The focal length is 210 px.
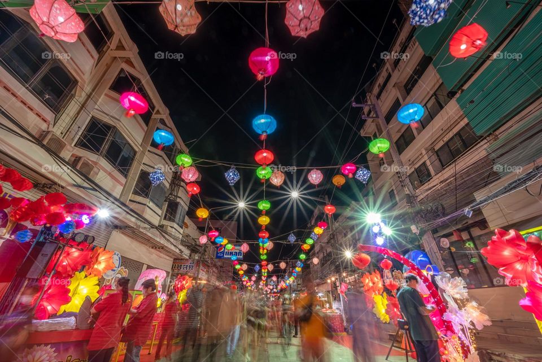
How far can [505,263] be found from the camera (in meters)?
4.10

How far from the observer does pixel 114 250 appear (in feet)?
33.5

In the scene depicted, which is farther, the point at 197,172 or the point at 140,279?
the point at 140,279

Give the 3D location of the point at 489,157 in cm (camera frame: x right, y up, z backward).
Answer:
(822, 89, -779)

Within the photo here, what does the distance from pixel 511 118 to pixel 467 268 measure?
6715mm

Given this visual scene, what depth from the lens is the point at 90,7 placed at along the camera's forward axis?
6395 mm

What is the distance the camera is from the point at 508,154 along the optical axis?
7.02 m

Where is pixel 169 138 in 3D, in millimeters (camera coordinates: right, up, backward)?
(-3550, 1503, -7238)

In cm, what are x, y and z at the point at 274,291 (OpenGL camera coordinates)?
(101, -3037, -5700)

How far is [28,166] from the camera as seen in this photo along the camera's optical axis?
6.13 metres

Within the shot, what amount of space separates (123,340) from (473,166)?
12.9 m

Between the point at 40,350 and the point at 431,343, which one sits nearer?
the point at 40,350

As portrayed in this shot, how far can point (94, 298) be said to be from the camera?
6750mm

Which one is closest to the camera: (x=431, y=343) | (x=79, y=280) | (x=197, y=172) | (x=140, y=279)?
(x=431, y=343)

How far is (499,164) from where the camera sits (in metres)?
7.19

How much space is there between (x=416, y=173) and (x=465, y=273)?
6.25 meters

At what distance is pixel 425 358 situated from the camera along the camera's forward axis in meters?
3.88

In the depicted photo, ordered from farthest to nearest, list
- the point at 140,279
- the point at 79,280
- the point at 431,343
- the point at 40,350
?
the point at 140,279, the point at 79,280, the point at 431,343, the point at 40,350

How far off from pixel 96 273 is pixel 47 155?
13.8ft

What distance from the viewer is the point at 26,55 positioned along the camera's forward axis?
6.52m

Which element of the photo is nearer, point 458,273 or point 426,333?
point 426,333

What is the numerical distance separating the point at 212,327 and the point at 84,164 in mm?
8280

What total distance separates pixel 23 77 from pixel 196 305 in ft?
30.5
